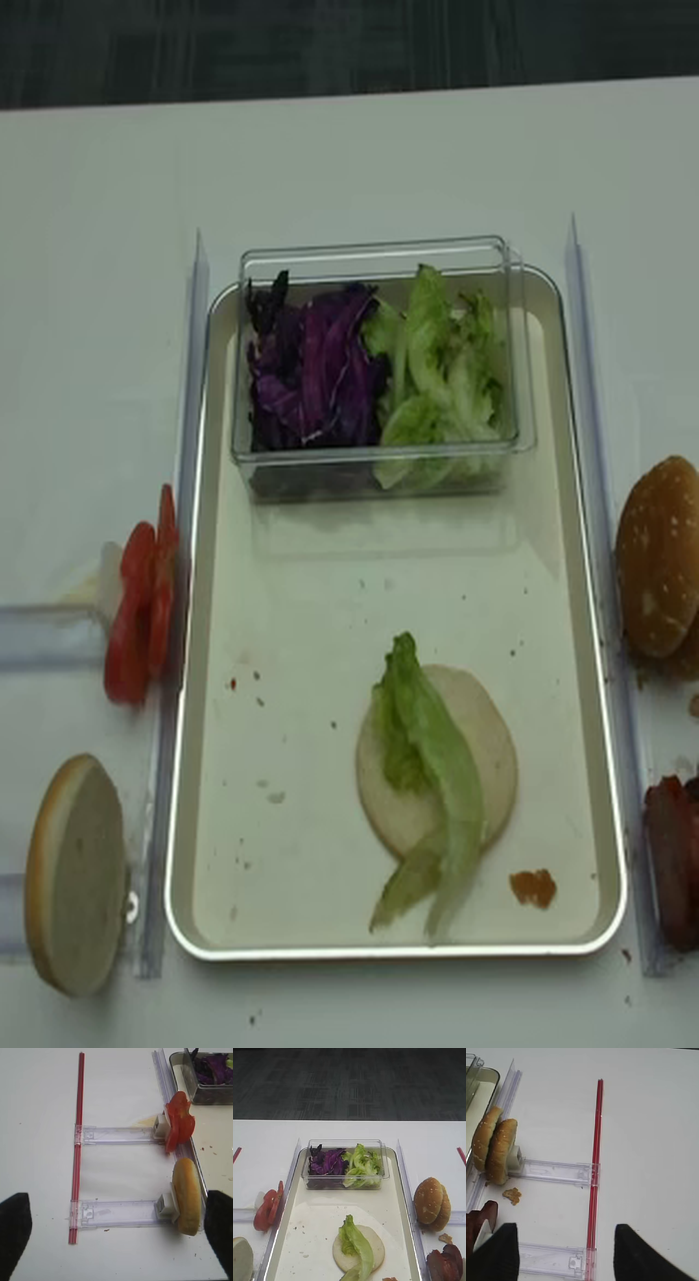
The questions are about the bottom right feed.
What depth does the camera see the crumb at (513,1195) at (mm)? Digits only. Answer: 378
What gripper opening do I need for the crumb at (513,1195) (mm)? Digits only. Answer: 24
